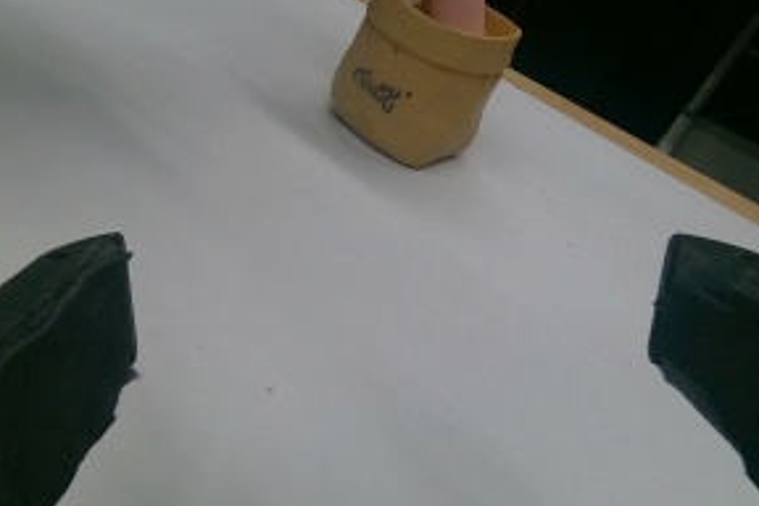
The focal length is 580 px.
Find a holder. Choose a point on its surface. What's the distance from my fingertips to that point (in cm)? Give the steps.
Where the fingertips would meet: pixel (389, 252), depth ≈ 11.2 cm
Holder: pixel (417, 77), depth ≈ 27.9 cm
Ahead = object depth - fingertip depth = 27.9 - 11.2 = 16.7 cm
Right of the fingertips ≈ 2.7 cm
Down from the fingertips ≈ -7.5 cm
Straight-line distance = √(ahead² + right² + down²) = √(16.7² + 2.7² + (-7.5)²) = 18.5 cm
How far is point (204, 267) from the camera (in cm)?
21.0
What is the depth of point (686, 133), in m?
1.545
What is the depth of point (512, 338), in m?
0.223
